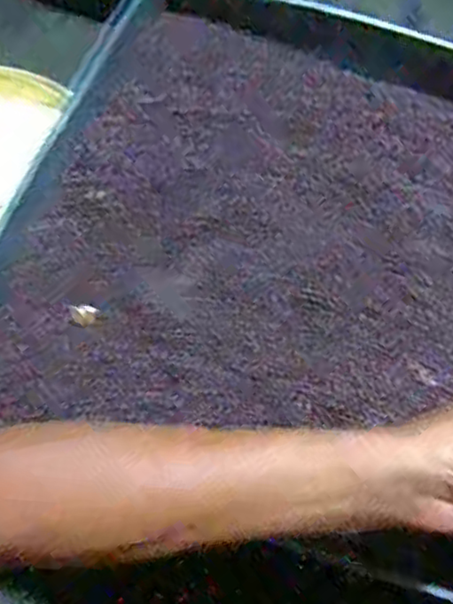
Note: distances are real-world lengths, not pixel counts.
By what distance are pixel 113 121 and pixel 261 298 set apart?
203 mm

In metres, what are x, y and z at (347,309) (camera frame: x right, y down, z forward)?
(0.101, 0.007, 0.548)

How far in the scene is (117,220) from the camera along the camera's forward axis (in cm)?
57.4

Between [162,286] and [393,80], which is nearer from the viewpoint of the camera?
[162,286]

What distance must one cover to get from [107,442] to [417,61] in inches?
19.43

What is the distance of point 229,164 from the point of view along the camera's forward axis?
24.09 inches

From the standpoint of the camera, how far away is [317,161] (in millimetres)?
619

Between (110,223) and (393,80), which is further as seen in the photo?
(393,80)

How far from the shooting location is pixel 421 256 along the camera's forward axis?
1.876 ft

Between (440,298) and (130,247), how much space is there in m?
0.264

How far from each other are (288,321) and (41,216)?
0.727 feet

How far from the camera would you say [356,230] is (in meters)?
0.583

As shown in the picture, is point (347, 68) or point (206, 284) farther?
point (347, 68)

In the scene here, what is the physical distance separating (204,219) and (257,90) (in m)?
0.154

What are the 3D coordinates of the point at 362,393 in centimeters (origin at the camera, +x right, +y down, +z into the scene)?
(10.8, 7.3, 51.2)

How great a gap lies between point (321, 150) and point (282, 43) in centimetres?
11.8

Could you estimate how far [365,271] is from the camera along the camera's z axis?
0.564 meters

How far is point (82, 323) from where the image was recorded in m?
0.544

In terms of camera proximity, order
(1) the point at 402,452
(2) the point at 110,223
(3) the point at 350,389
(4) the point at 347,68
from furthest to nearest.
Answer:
(4) the point at 347,68, (2) the point at 110,223, (3) the point at 350,389, (1) the point at 402,452

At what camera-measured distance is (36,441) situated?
34.5 cm

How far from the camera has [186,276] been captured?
1.850 ft

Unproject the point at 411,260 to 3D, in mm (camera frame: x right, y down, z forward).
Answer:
(160, -35, 570)

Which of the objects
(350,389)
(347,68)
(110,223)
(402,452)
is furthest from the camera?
(347,68)
